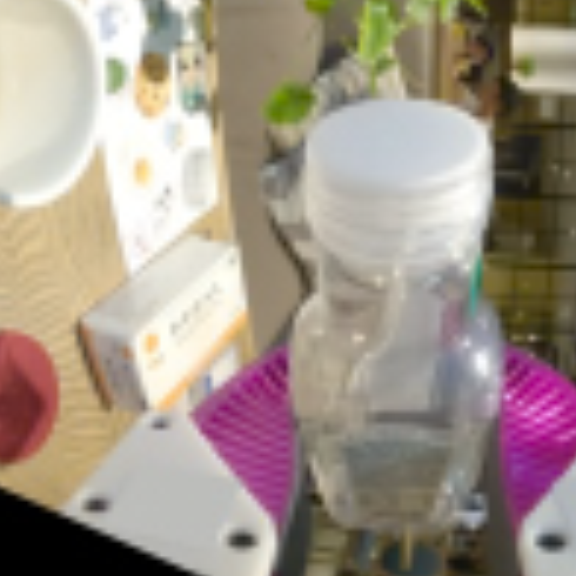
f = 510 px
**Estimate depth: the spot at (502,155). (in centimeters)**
Somewhere near 562.4 centimeters.

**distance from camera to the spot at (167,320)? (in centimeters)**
Its depth is about 35.7 centimeters.

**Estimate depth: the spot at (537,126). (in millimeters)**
Looks like 5342 millimeters.

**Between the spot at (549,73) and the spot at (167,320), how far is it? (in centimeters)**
I'd say 507.5 centimeters.

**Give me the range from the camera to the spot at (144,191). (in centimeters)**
Roughly 38.9 centimeters from the viewpoint.

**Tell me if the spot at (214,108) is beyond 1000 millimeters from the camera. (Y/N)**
N.

